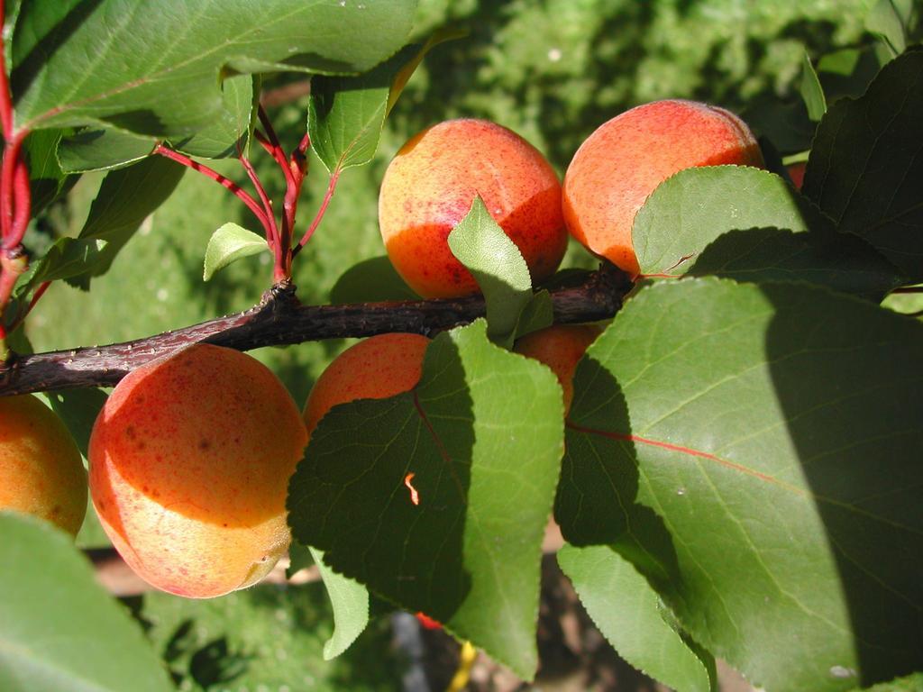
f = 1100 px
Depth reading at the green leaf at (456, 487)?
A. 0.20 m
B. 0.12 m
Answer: A
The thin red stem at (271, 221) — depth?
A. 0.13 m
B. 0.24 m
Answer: B
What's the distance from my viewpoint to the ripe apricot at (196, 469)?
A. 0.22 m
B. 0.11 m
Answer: A
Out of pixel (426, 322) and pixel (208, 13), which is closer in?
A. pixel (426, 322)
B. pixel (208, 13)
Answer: B
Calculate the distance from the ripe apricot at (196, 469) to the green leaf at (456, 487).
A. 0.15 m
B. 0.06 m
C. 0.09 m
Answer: B
